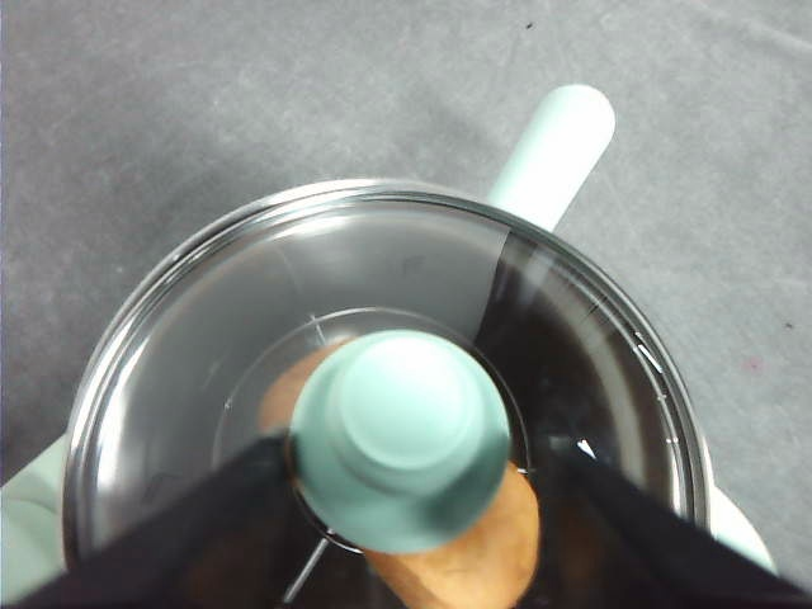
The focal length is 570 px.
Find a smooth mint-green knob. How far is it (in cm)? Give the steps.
Position in the image: (401, 432)
Edges: (385, 331), (416, 550)
Size in pixels = √((416 − 385)² + (550 − 331)²) = 221 px
Actual size ≈ 4.3 cm
Depth = focal length × actual size ÷ size in pixels = 570 × 4.3 ÷ 221 = 11.1 cm
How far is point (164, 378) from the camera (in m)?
0.16
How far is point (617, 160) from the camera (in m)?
0.36
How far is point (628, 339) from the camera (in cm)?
16.9
